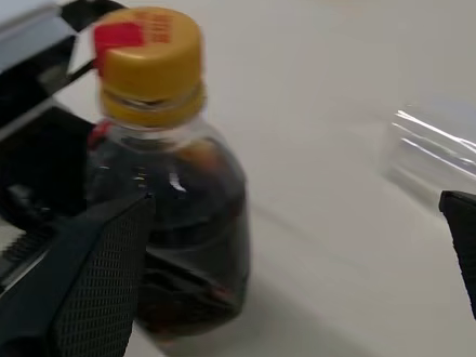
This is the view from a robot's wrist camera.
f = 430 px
The vertical direction in the picture that takes the yellow cap @ <147, 48> to the bottle is down.
to get centred horizontally in the frame, the bottle needs to go right.
